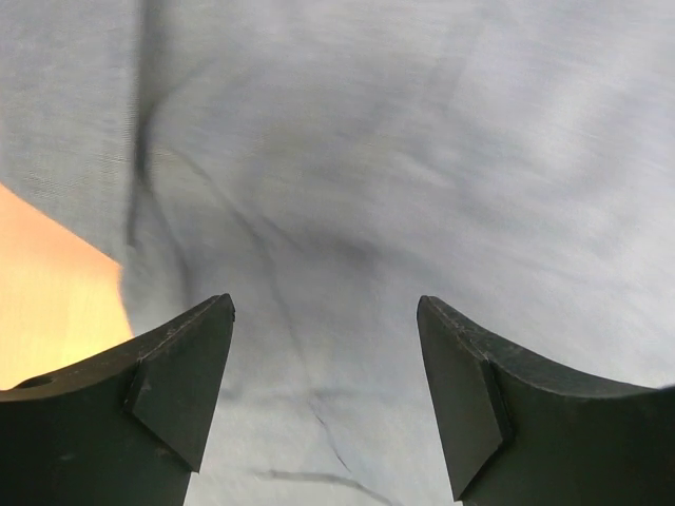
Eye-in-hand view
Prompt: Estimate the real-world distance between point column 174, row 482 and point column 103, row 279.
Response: Best guess: 0.104 metres.

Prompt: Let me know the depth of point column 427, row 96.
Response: Roughly 0.149 metres from the viewpoint.

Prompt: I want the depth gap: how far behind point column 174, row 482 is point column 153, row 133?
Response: That's about 0.052 metres.

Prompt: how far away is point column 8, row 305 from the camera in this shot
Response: 0.174 metres from the camera.

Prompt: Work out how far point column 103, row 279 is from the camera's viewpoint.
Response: It's about 0.172 metres away.

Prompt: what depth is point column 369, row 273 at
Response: 0.175 metres, roughly.

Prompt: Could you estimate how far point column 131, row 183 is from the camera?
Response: It's roughly 0.158 metres from the lens.

